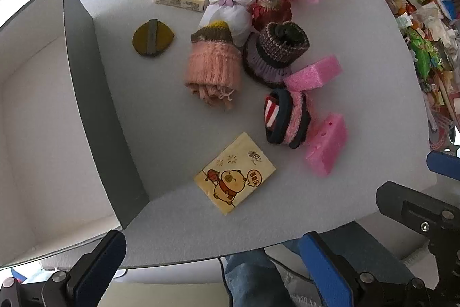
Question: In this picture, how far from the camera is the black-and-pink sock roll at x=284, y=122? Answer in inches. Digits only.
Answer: 7.5

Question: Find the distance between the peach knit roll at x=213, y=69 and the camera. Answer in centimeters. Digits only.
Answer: 17.6

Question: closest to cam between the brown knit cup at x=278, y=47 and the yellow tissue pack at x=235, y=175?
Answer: brown knit cup

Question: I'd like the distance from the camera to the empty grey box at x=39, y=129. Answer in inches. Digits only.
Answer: 8.2

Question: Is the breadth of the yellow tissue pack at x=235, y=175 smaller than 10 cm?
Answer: yes

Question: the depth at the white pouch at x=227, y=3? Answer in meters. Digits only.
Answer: 0.169

